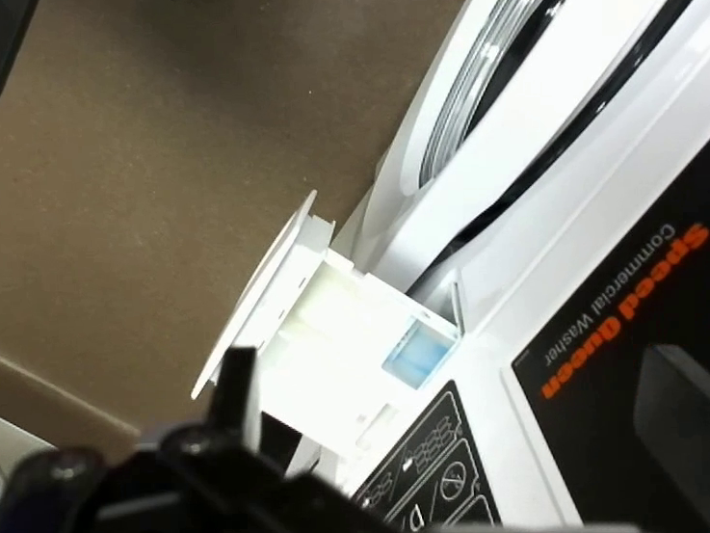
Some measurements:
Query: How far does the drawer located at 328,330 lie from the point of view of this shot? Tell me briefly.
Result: Approximately 45.3 centimeters.
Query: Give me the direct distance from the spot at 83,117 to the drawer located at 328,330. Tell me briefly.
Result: The distance is about 90.5 centimeters.
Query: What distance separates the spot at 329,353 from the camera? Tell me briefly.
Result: Looks like 45.8 centimeters.
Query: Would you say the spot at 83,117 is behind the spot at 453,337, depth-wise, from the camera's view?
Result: yes
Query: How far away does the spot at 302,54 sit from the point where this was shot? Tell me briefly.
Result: 113.7 centimeters.
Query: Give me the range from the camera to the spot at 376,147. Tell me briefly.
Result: Roughly 119.5 centimeters from the viewpoint.
